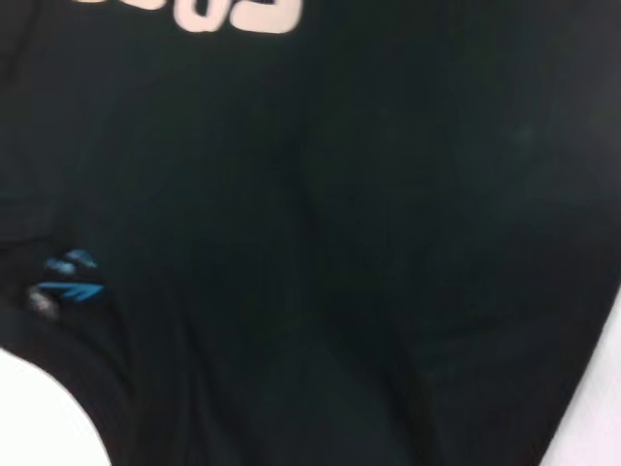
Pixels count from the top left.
Operator: Check whether the distance from the camera to pixel (19, 165) exceeds 6 inches. Return a boolean.
Robot: True
Operator: What's the depth to pixel (193, 380)? (Unit: inches)
Robot: 10.1
Operator: What's the z-distance of pixel (180, 201) from the camera? (Unit: inches)
Robot: 10.9
